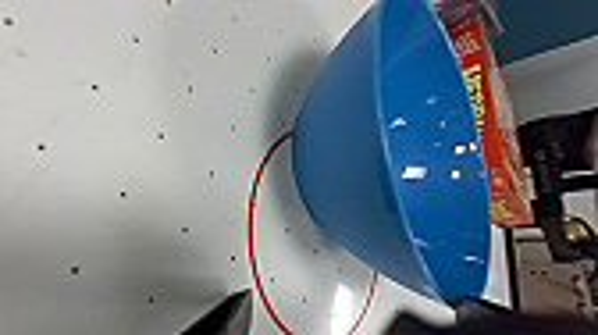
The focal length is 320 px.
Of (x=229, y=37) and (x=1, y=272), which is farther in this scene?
(x=229, y=37)

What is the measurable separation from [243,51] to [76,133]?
88 millimetres

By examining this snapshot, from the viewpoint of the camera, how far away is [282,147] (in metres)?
0.17

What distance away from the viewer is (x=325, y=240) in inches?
7.35

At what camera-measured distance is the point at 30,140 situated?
0.297 feet

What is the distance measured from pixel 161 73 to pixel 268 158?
0.202 ft

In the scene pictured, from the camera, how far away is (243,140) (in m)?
0.15

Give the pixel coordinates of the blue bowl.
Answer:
(393, 162)

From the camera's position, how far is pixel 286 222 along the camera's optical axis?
16.4cm

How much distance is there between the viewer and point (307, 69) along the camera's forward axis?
0.20 metres

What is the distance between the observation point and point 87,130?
0.334ft

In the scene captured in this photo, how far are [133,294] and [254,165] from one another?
7.2cm

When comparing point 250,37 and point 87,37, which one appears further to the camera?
point 250,37

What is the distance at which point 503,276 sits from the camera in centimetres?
54.8

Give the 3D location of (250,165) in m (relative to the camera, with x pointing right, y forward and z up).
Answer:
(-0.022, 0.152, 0.001)

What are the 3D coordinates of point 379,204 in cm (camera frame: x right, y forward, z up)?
(2.8, 11.3, -1.3)

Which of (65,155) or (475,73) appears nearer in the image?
(65,155)

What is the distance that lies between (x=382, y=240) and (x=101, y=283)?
3.75 inches
